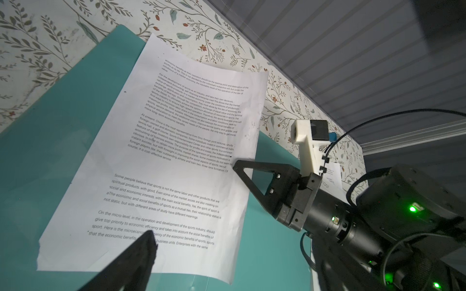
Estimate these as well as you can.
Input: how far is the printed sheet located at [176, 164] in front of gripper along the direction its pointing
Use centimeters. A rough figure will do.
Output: Approx. 14 cm.
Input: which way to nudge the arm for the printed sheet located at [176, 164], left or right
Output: Looks like left.
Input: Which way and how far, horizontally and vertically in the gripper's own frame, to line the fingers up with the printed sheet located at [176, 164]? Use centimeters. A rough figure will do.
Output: Move 8 cm to the left and 4 cm down.
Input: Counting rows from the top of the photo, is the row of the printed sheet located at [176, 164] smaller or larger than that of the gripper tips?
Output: The row number is smaller for the printed sheet located at [176, 164].
